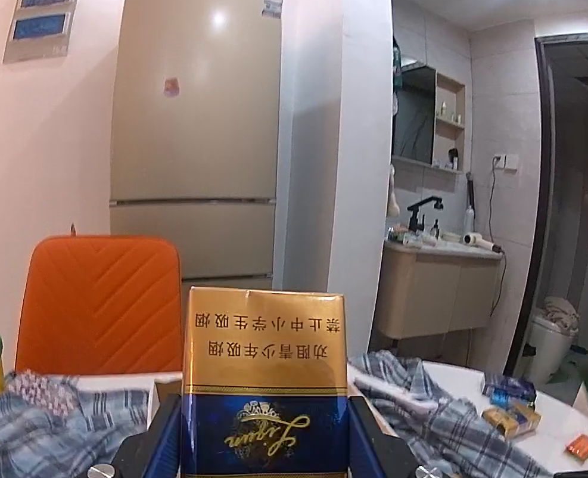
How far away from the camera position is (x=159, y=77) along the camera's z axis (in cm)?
97.8

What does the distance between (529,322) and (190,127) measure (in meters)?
2.029

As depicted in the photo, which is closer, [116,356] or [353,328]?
[116,356]

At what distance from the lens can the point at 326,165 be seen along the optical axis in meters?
1.403

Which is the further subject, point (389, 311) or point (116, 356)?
point (389, 311)

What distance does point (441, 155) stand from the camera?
202.0cm

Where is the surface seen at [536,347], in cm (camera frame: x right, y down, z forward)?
(164.3, 62.8, 197.9)

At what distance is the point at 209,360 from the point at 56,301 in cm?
67.9

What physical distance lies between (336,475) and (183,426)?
50mm

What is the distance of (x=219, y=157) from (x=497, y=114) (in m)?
1.789

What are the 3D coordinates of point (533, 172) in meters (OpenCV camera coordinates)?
(1.339, -0.435, 1.722)

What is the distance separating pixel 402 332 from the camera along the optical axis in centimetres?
155.9

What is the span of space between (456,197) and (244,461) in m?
2.302

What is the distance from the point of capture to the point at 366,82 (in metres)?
1.324

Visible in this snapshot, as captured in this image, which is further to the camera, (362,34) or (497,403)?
(362,34)

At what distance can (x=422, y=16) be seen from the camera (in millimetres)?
1884

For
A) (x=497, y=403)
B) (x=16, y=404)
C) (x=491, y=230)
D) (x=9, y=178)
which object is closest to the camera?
(x=16, y=404)

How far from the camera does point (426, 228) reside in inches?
79.17

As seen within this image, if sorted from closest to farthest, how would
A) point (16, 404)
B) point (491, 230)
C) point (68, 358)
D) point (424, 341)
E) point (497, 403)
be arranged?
point (16, 404) < point (497, 403) < point (68, 358) < point (491, 230) < point (424, 341)

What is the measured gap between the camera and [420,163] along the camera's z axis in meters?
1.903

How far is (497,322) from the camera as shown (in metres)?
1.893

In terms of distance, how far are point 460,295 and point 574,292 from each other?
6.586ft

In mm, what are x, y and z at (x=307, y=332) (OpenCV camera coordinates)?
(4, 30, 114)
